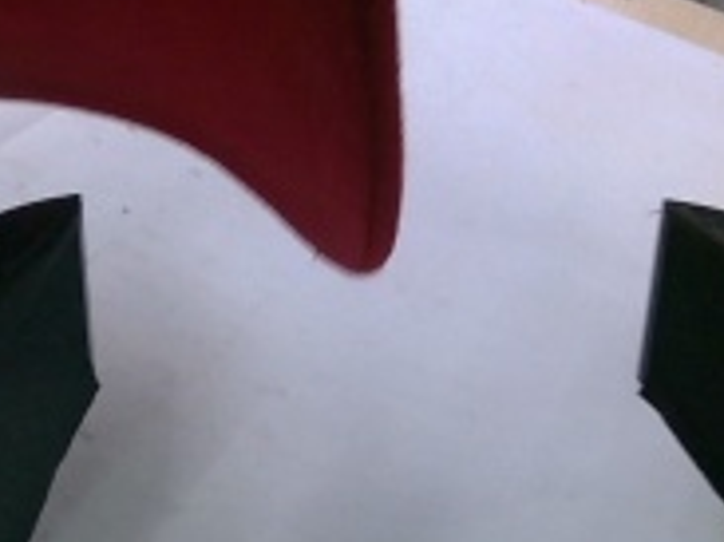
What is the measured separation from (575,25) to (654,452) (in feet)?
0.876

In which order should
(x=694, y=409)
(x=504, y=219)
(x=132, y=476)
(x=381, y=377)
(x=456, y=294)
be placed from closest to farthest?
(x=694, y=409) < (x=132, y=476) < (x=381, y=377) < (x=456, y=294) < (x=504, y=219)

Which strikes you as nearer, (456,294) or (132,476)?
(132,476)

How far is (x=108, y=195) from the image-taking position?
0.280 m

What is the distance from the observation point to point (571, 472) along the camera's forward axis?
0.246 metres

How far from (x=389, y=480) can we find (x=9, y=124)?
7.12 inches

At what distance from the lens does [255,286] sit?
266mm

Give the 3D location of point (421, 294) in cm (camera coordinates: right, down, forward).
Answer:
(1.8, 0.7, 28.2)

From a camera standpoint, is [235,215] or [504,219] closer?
[235,215]

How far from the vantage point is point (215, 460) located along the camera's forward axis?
0.721 feet

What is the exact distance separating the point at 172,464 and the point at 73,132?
0.458 ft

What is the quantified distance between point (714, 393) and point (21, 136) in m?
0.255

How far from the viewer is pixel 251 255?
0.276m

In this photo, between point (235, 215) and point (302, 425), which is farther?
point (235, 215)

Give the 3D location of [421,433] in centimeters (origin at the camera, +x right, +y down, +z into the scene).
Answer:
(1.6, 4.4, 24.3)

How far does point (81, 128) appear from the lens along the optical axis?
0.986ft

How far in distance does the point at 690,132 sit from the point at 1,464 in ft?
1.240

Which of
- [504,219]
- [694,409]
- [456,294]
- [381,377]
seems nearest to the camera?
[694,409]

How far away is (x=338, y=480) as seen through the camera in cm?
22.5

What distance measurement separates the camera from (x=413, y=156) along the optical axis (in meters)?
0.337

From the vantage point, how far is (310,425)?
235 millimetres

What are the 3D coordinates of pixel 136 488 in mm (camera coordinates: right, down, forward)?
(-55, 53, 209)

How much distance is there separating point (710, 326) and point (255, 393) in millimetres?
157
